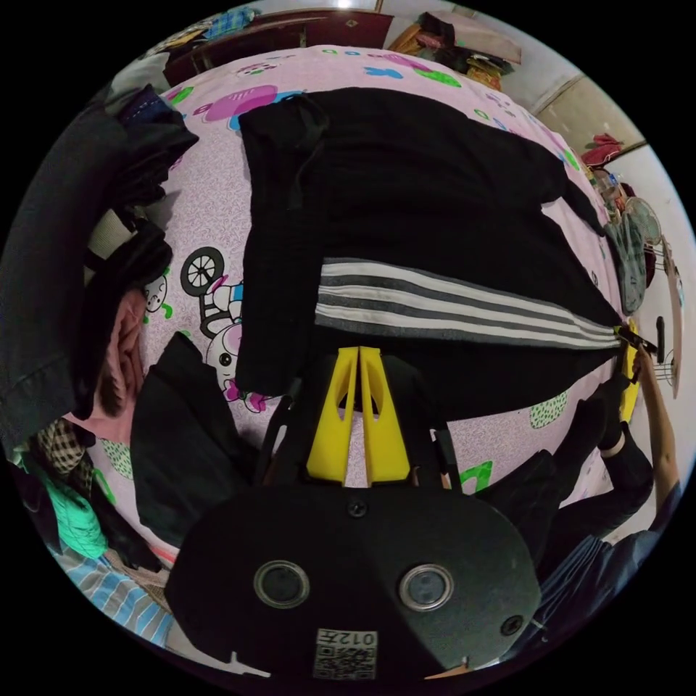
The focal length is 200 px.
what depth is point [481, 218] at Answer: 16.1cm.
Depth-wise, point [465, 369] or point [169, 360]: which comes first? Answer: Point [169, 360].
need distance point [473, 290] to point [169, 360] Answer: 27.2cm.
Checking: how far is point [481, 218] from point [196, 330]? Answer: 30.0cm.
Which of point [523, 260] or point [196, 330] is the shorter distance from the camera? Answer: Point [196, 330].
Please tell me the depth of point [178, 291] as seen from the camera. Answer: 14.4cm.
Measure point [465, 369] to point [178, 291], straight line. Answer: 27.7cm.
